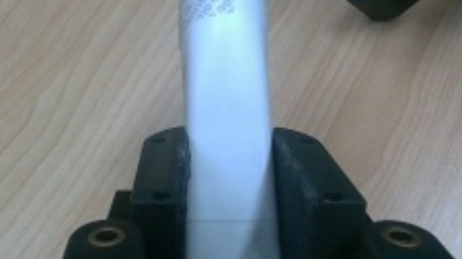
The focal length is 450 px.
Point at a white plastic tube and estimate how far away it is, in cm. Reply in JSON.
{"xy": [233, 251], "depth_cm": 9.1}
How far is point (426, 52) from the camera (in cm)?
18.9
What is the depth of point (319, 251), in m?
0.077
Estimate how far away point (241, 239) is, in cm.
9.2
